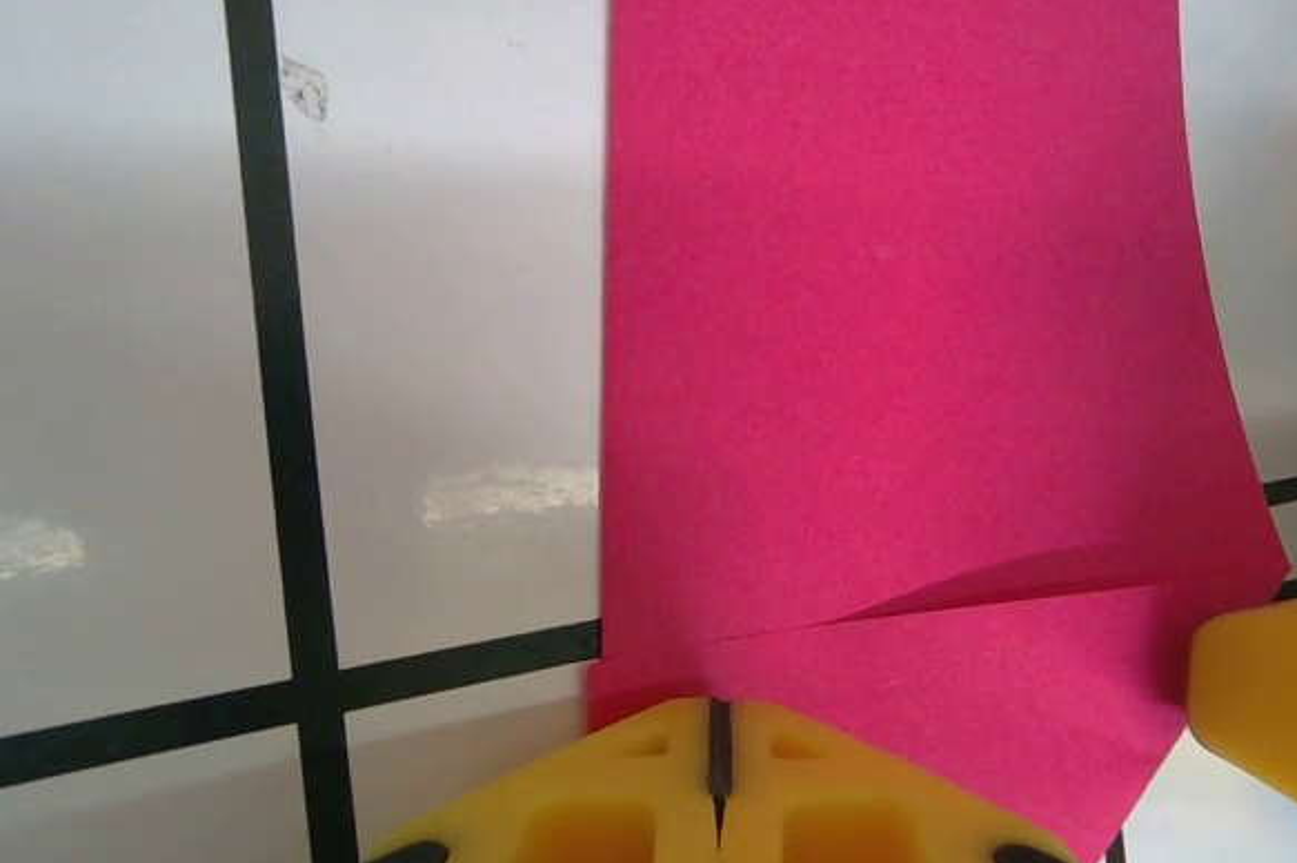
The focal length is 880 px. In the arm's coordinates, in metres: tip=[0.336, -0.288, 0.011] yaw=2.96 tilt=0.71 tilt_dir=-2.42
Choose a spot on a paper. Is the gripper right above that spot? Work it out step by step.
Paper: pixel (917, 381)
Spot straight below the gripper: (707, 738)
Gap right in the image ≈ 0.029 m
Gap up in the image ≈ 0.041 m
Image right, in the arm's axes = (cos(yaw), sin(yaw)) = (cos(2.96), sin(2.96)) = (-0.984, 0.181)
Image up, in the arm's axes = (-sin(yaw), cos(yaw)) = (-0.181, -0.984)
Move = gap right · image right + gap up · image up = 0.029 · (-0.984, 0.181) + 0.041 · (-0.181, -0.984) = (-0.036, -0.035) m
Goal = tip + move = (0.336, -0.288) + (-0.036, -0.035) = (0.300, -0.323) m
Distance to move = √((-0.036)² + (-0.035)²) = 0.050 m
Lined up (within 0.02 m)? 0.050 ≥ 0.02, so no
